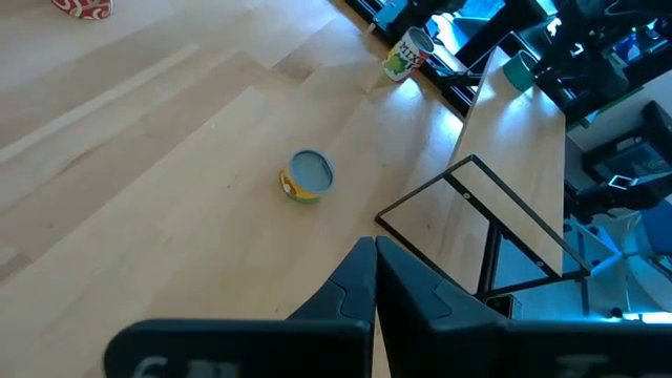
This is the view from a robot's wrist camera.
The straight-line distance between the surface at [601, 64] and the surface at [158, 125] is 60.5 centimetres.
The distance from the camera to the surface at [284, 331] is 3.5 centimetres.
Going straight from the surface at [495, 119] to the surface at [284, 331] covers 53.4 centimetres.
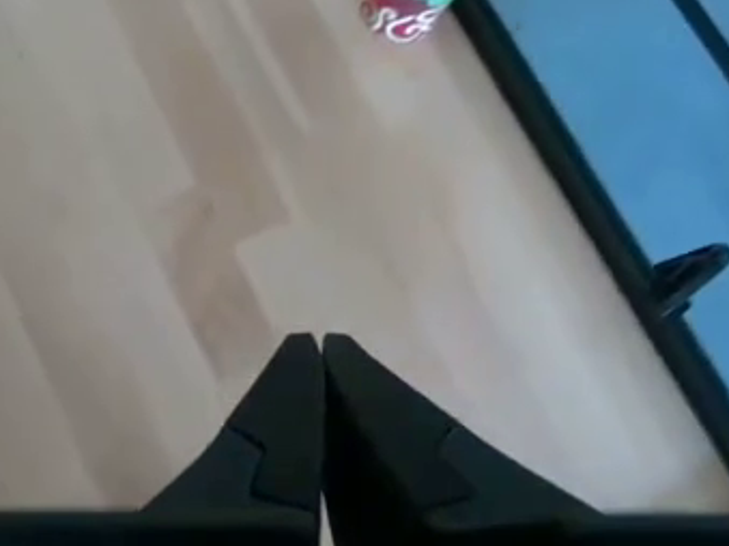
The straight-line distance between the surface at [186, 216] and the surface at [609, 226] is 30.2 centimetres.
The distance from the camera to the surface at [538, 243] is 52.9 centimetres.
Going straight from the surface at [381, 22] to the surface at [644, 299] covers 27.1 centimetres.
